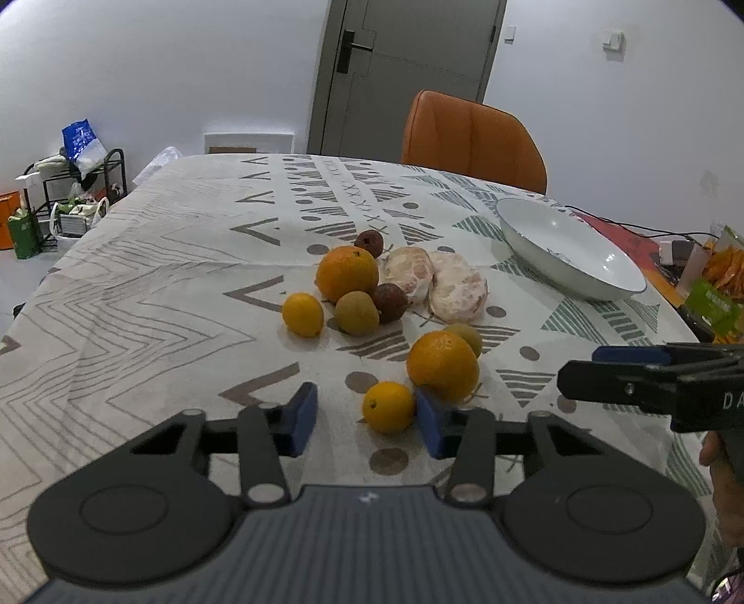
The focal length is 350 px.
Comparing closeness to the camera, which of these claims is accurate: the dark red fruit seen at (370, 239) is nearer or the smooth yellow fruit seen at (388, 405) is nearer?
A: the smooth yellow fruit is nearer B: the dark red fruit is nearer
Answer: A
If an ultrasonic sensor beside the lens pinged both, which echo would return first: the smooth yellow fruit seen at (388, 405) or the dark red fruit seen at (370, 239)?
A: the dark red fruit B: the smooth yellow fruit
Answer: B
